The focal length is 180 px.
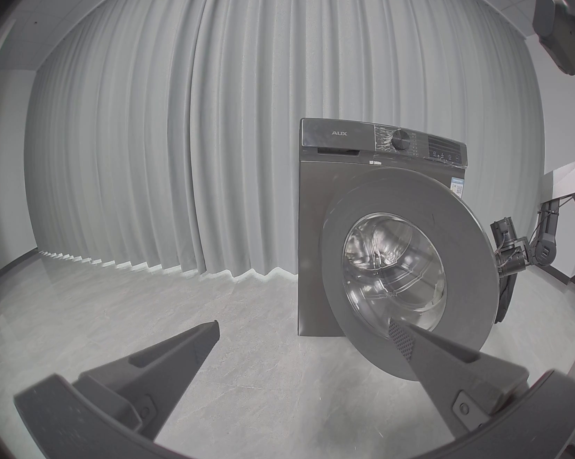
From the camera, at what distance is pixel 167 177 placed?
995mm

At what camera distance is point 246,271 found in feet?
4.093

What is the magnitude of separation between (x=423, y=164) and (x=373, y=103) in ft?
2.272

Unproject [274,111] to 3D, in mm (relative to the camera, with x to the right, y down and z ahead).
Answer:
(-82, -672, 927)

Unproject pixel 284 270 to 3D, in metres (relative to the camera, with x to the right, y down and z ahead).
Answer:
(-0.024, 0.280, 1.230)

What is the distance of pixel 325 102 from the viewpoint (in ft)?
2.806

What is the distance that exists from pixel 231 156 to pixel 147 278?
107.4 cm

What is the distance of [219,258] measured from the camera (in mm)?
1212

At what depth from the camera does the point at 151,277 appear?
45.18 inches

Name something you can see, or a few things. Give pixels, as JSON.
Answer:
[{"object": "machine", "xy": [341, 196]}]

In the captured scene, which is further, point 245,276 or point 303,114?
point 245,276

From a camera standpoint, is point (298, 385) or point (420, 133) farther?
point (298, 385)

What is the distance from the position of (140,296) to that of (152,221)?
50.6 cm

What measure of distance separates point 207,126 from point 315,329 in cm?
120.9

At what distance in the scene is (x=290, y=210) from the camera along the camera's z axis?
1.071m

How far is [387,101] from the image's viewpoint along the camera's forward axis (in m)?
0.831

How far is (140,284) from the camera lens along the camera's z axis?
105.9 cm

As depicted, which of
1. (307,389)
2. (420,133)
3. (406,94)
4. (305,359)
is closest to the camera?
(420,133)
